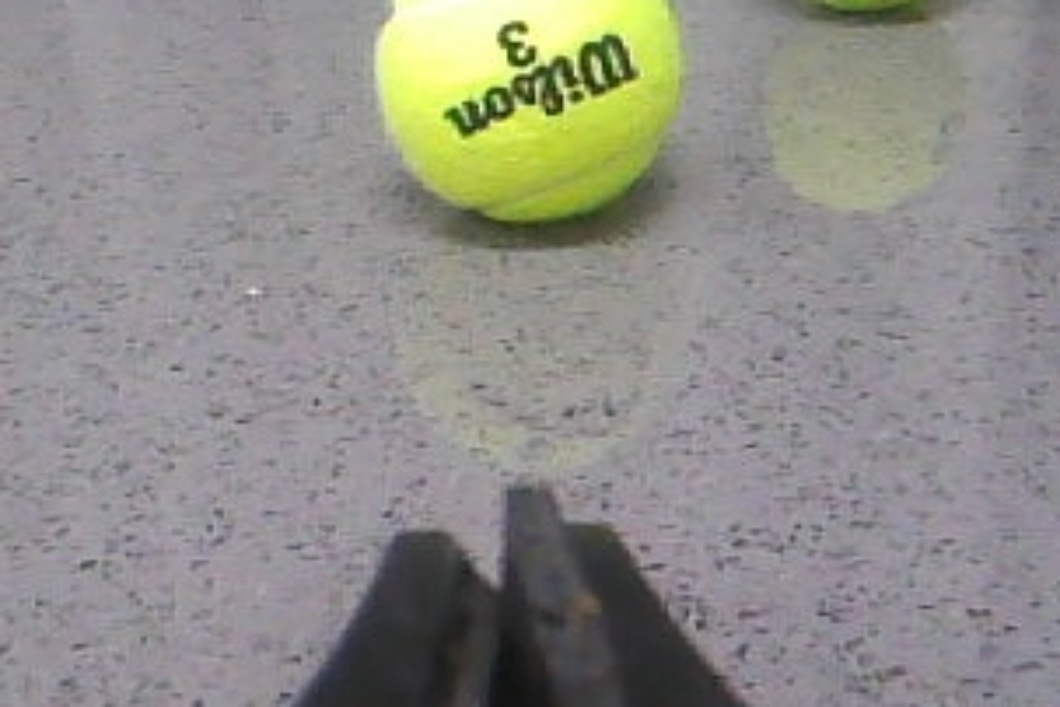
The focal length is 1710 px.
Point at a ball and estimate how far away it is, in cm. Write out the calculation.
Location: (533, 50)
Opposite edges: (376, 68), (680, 68)
Span in the image = 680 - 376 = 304 px
True span ≈ 6.6 cm
Depth = focal length * true span / span in the image = 1710 * 6.6 / 304 = 37.1 cm
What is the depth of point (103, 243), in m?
0.39
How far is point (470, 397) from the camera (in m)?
0.32
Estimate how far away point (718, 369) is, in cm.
32.2
